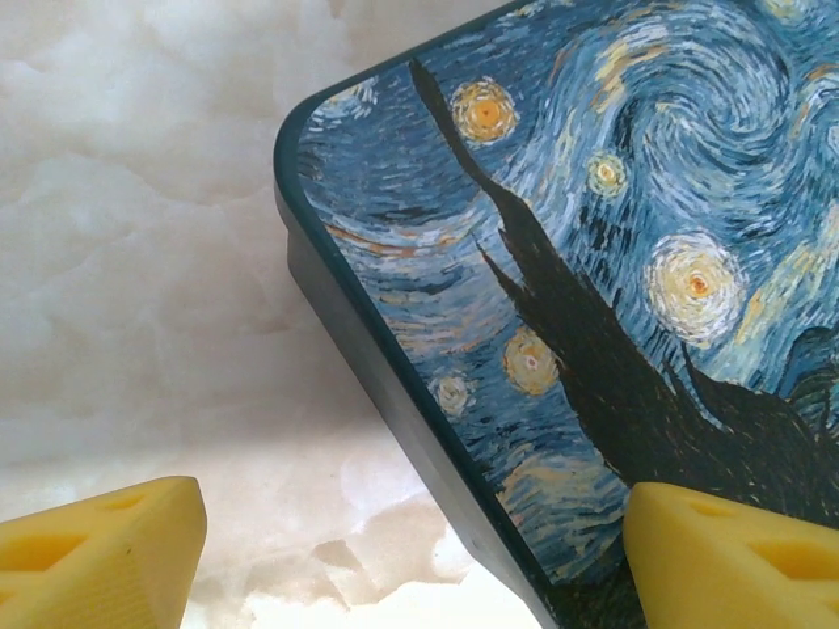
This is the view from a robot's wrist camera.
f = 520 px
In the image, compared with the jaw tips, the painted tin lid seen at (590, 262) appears higher.
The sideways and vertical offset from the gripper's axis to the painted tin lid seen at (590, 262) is 3.3 centimetres to the right and 3.9 centimetres up.
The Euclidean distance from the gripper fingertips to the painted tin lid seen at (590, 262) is 5.6 centimetres.
